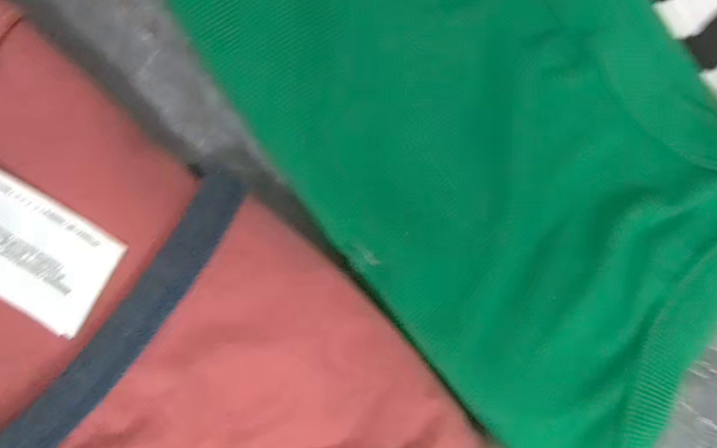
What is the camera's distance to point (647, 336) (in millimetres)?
235

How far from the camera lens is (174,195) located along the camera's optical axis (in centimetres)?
20.7

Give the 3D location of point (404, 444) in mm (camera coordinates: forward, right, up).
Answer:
(209, 18, -75)

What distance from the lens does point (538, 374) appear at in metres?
0.224

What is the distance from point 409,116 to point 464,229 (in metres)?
0.048

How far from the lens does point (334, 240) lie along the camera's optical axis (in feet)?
0.728

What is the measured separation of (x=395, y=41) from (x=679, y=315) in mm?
164

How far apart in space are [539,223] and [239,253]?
121 millimetres

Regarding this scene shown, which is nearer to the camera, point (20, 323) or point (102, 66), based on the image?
point (20, 323)

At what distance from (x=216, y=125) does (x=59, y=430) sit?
10.9 cm

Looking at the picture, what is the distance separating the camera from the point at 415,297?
225mm

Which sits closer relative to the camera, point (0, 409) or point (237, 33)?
point (0, 409)

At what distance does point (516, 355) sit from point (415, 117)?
9.8 centimetres

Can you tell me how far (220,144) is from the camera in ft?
0.729

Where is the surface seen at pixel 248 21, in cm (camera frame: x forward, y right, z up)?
(22.3, -4.1, 7.2)

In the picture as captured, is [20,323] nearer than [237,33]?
Yes

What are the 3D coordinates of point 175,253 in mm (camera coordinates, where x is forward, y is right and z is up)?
(198, -60, -9)

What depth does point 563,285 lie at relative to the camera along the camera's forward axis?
23.1 cm

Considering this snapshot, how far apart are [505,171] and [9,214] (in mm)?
179

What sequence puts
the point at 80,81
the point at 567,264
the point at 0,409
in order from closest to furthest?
the point at 0,409
the point at 80,81
the point at 567,264

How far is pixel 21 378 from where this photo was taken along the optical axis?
0.188 metres

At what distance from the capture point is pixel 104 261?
0.642 ft

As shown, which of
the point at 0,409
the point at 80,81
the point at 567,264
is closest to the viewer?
the point at 0,409
